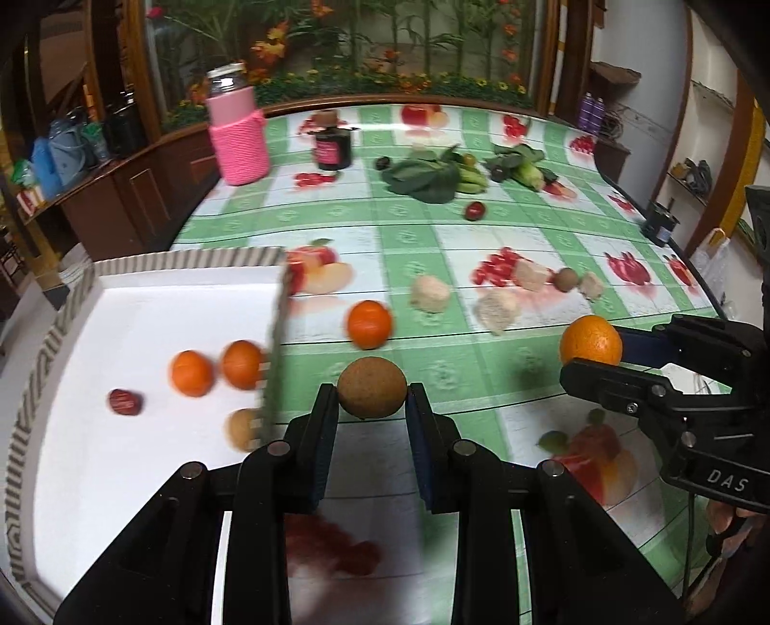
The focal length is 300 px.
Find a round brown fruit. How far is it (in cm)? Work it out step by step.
Pixel: (372, 388)
Endpoints: (337, 389), (407, 385)
Size in the image = √((407 − 337)² + (389 − 385)²) = 70 px
Real size ≈ 2.7 cm
Distance from the camera = focal length × real size / size in the image = 300 × 2.7 / 70 = 11.6 cm
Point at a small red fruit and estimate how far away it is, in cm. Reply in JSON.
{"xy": [125, 402], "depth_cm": 14.5}
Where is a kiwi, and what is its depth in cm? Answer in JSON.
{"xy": [566, 279], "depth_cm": 22.7}
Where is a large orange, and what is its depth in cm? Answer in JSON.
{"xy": [591, 340], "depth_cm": 10.6}
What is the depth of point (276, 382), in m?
0.181
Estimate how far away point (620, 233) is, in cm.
32.1
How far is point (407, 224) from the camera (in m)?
0.299
